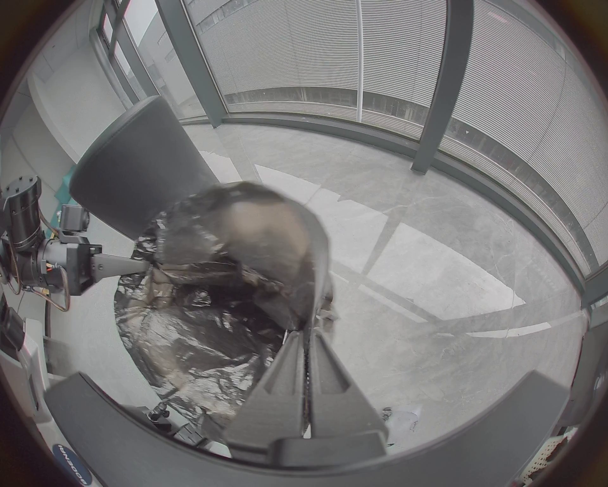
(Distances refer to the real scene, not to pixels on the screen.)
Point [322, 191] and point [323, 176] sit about 3 inches from each other.
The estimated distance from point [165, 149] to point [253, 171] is 18 inches.
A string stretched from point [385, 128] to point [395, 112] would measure 4 inches.
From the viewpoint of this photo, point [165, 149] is 10 inches away.
